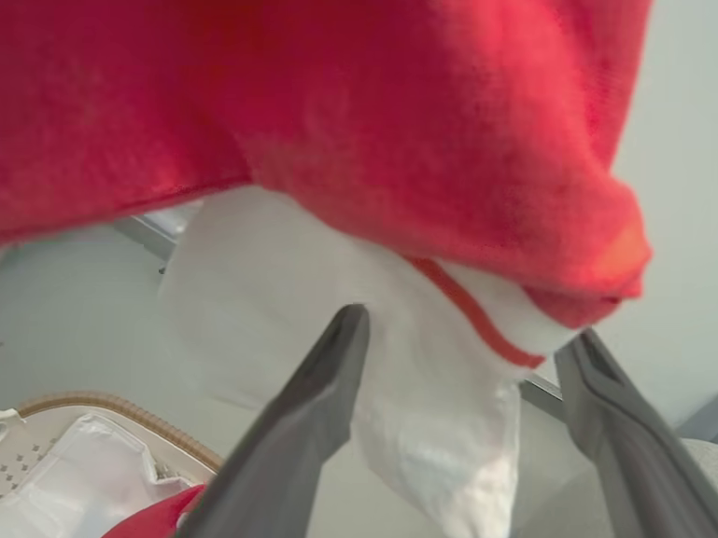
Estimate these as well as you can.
Distance from the spot at 713,29 to the spot at 64,273? Use centimeters.
85
I'm trying to figure out if the spot at 104,355 or the spot at 587,527 is closer to the camera. Which?
spot at 587,527
Check whether the distance from the camera to the spot at 643,131 is below 20 centimeters.
No.
How long would a straight line from the spot at 643,131 to the spot at 649,200 be? Use centimeters.
8
Seen from the camera, which is farther off, the spot at 64,273 or the spot at 713,29?
spot at 64,273
What's the depth of the spot at 649,200 in this frame? Use centimeters.
47
